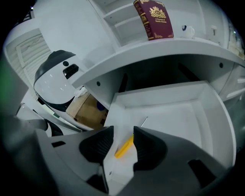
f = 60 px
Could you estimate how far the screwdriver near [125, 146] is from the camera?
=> Looking through the camera, the screwdriver near [125, 146] is about 5.7 inches away.
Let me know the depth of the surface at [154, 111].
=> In camera coordinates, the surface at [154, 111] has a depth of 7.3 inches.
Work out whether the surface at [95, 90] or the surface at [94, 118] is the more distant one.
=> Of the surface at [95, 90] and the surface at [94, 118], the more remote from the camera is the surface at [94, 118].
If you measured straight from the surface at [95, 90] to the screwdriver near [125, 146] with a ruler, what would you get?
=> The vector from the surface at [95, 90] to the screwdriver near [125, 146] has a length of 7.4 inches.
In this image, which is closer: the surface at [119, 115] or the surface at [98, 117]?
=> Between the surface at [119, 115] and the surface at [98, 117], the one closer to the camera is the surface at [119, 115].
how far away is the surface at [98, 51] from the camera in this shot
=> Measured from the camera, the surface at [98, 51] is 18.2 inches away.
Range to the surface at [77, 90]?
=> From where the picture was taken, the surface at [77, 90] is about 9.6 inches away.
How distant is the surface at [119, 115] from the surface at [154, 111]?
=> distance from the surface at [154, 111] to the surface at [119, 115] is roughly 4.9 inches
